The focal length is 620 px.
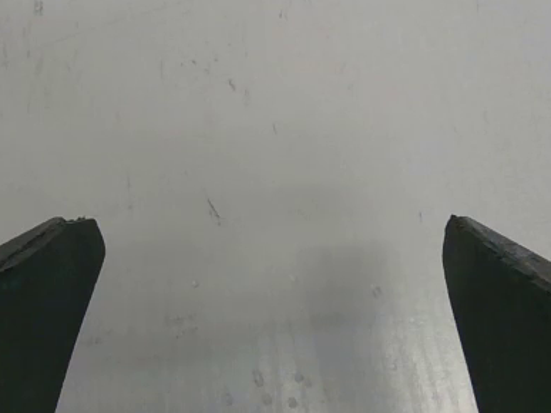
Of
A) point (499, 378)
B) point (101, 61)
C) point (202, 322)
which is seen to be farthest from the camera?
point (101, 61)

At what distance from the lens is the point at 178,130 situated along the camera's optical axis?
213 millimetres

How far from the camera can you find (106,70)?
218 millimetres

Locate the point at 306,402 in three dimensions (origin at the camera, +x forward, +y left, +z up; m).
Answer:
(0.194, -0.010, -0.059)

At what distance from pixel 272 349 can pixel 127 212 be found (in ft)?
0.212

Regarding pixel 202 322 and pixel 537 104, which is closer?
pixel 202 322

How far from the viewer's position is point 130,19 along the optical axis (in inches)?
8.80

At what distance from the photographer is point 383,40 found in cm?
22.5

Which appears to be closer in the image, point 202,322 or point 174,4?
point 202,322

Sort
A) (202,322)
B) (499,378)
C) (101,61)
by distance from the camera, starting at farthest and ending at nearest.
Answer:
(101,61) → (202,322) → (499,378)

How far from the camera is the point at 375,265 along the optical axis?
0.672 ft

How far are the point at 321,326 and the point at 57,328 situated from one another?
93 millimetres

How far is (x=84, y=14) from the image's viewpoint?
22.3 cm

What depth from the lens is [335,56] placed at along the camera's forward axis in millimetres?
223

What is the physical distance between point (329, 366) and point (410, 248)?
0.153 ft

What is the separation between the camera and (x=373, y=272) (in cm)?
20.4

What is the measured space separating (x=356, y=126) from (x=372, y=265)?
1.92 inches

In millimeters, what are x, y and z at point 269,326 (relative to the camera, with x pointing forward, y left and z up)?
(199, 2, -38)

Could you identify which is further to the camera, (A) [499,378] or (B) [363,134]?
(B) [363,134]

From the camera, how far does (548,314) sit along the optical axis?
9.7 cm

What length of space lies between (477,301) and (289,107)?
4.34 inches

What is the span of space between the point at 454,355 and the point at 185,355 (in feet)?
0.277

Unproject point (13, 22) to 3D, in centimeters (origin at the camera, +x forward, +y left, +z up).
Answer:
(22.2, 9.7, 6.8)
